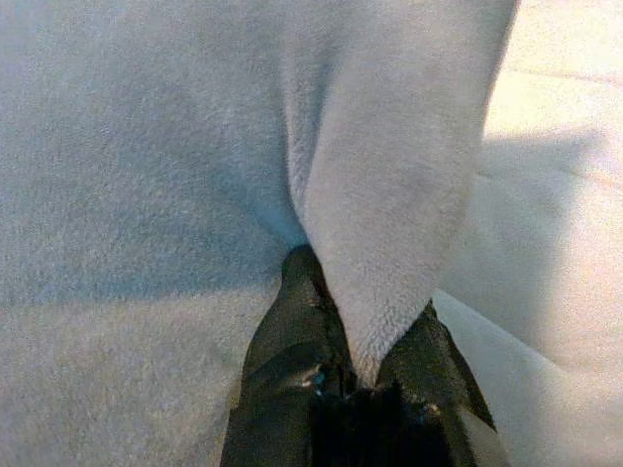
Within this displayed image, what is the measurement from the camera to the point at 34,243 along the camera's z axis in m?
0.086

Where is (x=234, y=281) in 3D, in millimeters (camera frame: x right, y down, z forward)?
(-17, 11, 92)

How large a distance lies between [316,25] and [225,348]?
2.73 inches

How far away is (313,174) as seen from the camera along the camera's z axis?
8.4 cm

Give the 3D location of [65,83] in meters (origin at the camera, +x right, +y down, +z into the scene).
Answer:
(-0.057, -0.034, 0.095)

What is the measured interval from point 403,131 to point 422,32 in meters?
0.024

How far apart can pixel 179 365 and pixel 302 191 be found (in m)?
0.043

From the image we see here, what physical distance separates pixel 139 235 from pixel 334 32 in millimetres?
59

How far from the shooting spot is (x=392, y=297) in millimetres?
66

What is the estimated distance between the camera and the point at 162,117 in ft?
0.298

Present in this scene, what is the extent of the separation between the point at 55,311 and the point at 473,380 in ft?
0.259

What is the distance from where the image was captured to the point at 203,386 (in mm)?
80

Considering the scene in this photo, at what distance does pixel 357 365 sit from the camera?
6.4 centimetres

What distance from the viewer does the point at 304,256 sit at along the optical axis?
0.274 ft

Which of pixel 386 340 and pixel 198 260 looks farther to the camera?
pixel 198 260

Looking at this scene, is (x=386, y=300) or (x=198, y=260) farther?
(x=198, y=260)

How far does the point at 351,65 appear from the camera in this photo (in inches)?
3.24

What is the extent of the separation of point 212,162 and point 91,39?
42 millimetres

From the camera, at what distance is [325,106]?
0.275 ft

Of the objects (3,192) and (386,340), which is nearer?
(386,340)

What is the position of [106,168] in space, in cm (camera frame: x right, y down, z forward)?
(-4.5, -1.4, 9.0)
